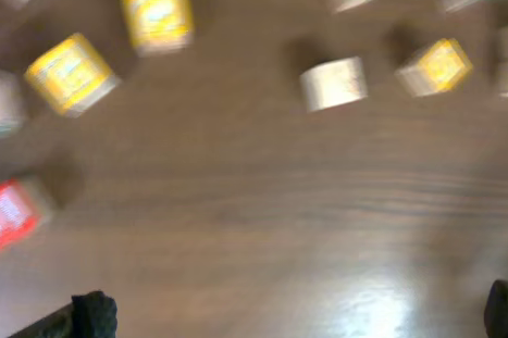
Measured across, the cube at (334, 85) comes to 1.2 inches.
Between the cube at (334, 85) and the block at (155, 5), the one more in the foreground is the block.
